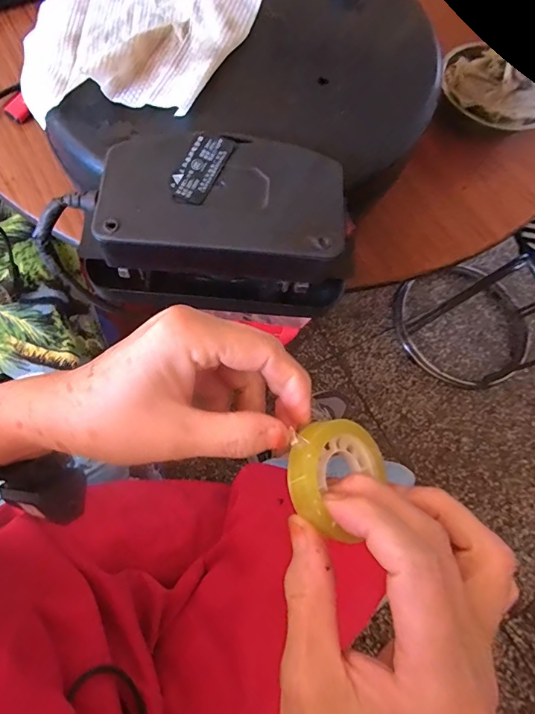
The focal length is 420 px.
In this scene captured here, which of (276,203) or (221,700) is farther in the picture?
(221,700)

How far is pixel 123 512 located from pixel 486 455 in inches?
40.77

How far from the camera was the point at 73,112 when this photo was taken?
28.5cm

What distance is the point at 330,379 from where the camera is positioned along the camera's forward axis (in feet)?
3.97

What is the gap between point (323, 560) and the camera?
20.2 cm

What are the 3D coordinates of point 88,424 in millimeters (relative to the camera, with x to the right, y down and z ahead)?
(-89, 32, 197)

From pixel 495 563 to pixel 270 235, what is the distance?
0.20 meters

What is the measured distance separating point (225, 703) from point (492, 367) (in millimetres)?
1136

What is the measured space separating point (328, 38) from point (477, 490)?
114.6 centimetres

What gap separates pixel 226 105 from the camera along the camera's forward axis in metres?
0.29

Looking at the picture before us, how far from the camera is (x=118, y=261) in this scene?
0.928 feet

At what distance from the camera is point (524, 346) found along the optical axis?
1.32 m

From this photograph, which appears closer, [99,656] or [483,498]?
[99,656]

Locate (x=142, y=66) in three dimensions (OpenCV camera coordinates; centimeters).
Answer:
(-9.9, -22.7, 29.3)

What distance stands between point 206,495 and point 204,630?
195 mm

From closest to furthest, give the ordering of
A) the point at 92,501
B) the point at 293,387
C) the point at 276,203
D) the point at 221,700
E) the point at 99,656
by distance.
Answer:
the point at 293,387 → the point at 276,203 → the point at 99,656 → the point at 221,700 → the point at 92,501

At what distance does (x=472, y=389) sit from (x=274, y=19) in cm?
114.5

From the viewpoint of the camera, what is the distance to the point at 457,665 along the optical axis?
0.17 m

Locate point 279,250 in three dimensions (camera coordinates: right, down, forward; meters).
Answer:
(0.004, -0.070, 0.269)

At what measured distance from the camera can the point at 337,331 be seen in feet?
4.06

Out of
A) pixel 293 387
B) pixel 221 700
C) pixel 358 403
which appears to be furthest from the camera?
pixel 358 403

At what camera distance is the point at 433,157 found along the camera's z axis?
1.563ft

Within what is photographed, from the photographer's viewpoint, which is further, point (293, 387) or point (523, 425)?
point (523, 425)
